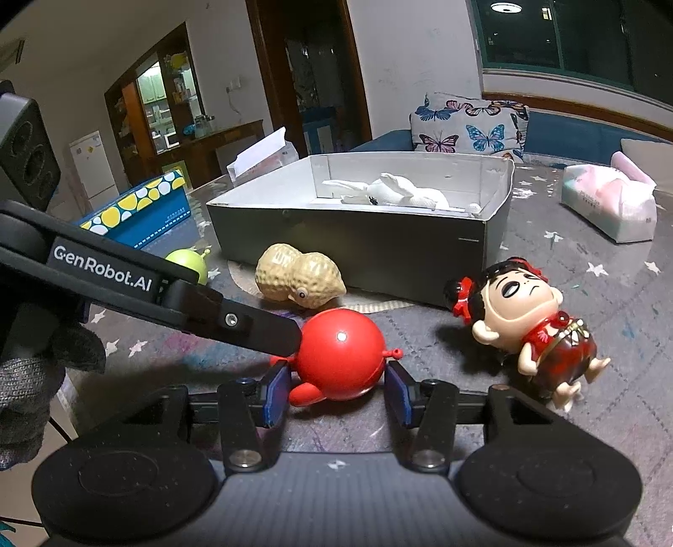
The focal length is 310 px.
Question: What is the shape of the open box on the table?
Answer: The open box is rectangular.

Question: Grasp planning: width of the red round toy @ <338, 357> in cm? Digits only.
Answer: 5.3

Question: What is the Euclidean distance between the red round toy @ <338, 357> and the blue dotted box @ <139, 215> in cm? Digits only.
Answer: 48.9

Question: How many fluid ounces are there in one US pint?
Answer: 16 fluid ounces

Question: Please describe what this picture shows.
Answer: A gripper is positioned around a toy on a star-patterned grey tabletop, with other small toys, an open box and packages nearby and a blue sofa in the background.

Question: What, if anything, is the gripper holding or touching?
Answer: The gripper has a shiny red toy between its jaws.

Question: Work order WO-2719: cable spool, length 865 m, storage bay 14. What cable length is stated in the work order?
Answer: 865 m

